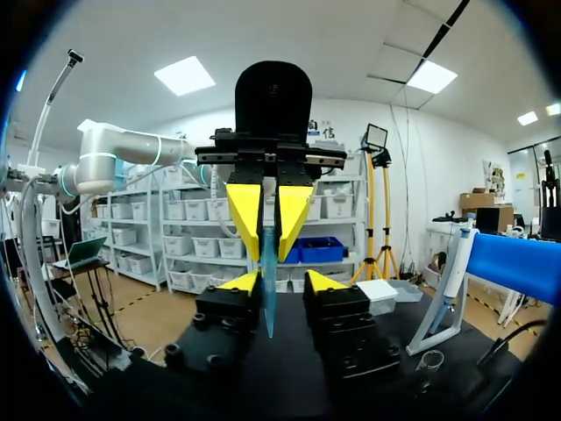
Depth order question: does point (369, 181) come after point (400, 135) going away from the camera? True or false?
False.
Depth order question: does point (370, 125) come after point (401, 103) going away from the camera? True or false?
False.
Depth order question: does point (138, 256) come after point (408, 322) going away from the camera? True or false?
True.
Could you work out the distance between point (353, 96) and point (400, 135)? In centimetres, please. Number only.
88
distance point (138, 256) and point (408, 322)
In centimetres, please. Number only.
326
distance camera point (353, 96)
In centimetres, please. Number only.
219
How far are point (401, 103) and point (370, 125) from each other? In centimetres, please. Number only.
148
